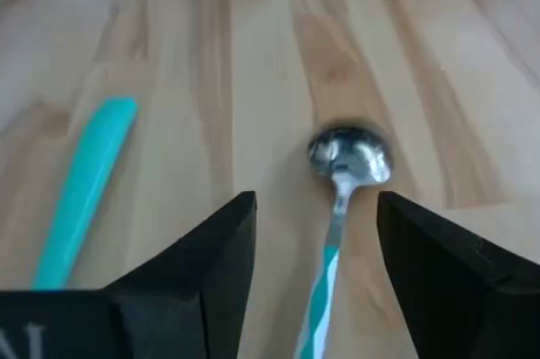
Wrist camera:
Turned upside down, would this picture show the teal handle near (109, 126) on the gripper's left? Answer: no
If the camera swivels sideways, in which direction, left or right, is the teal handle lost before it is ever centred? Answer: right
